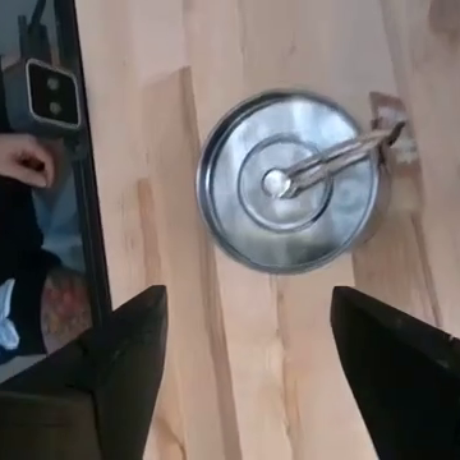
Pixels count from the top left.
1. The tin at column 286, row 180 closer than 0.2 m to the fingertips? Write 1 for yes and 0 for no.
1
